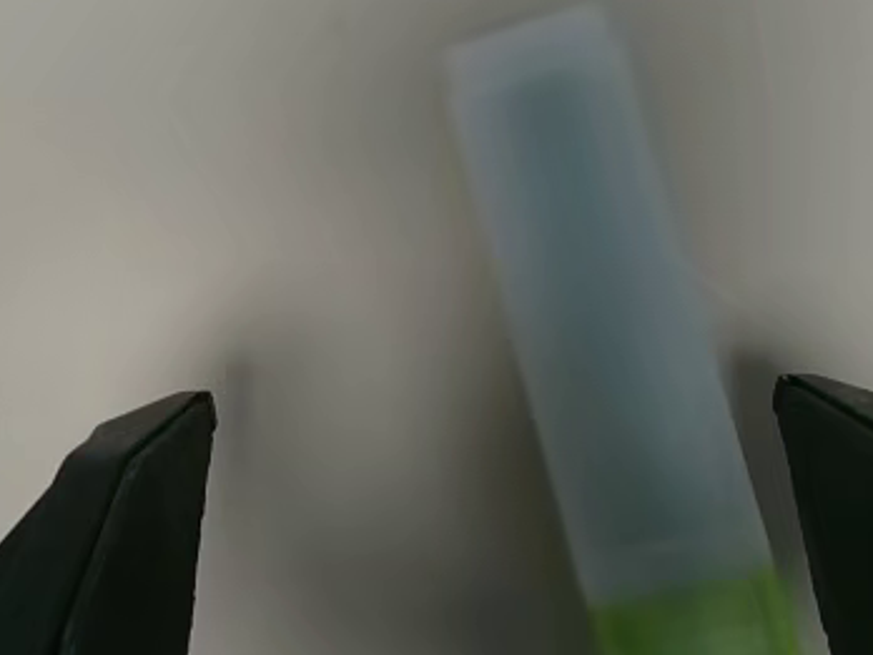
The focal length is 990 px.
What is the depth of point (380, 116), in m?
0.14
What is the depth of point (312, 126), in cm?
14.1
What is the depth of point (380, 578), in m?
0.14
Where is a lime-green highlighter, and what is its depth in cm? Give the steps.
Pixel: (628, 470)
Edge pixels: (539, 444), (725, 392)
Size in pixels = √((725 - 539)² + (444 - 392)²) = 193 px
Physical size ≈ 2.6 cm
Distance from the camera = focal length × physical size / size in pixels = 990 × 2.6 / 193 = 13.3 cm
